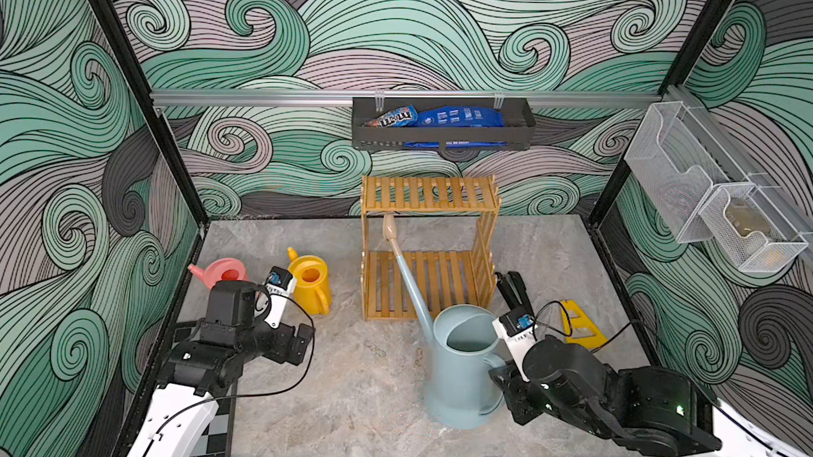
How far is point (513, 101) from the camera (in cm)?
95.4
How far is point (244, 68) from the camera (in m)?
0.940
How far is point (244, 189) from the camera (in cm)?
119.6
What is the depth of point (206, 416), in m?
0.488
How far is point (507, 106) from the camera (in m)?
0.964
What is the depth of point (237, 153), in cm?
111.1
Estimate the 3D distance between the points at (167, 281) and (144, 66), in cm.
51.9
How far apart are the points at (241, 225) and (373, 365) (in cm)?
59.0
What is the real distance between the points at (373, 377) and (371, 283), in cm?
24.3
